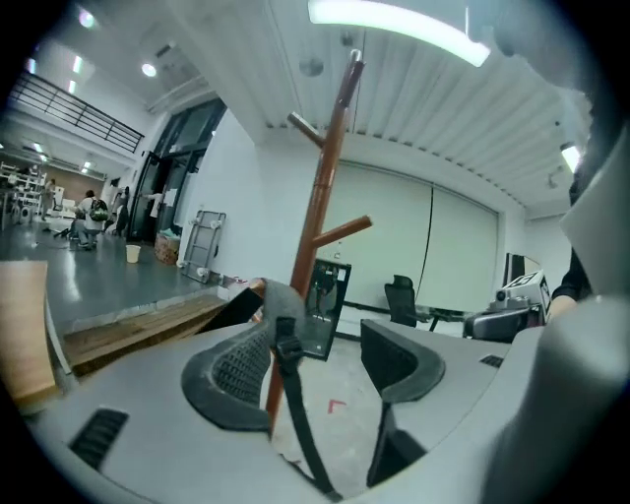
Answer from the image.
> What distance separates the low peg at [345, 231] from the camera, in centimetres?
19.3 cm
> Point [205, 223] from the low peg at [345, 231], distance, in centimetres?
266.3 cm
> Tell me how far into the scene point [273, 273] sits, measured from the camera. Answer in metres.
2.003 m
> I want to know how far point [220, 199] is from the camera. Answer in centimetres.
212.2 cm
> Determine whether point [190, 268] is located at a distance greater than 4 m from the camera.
no
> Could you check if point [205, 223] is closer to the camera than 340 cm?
yes
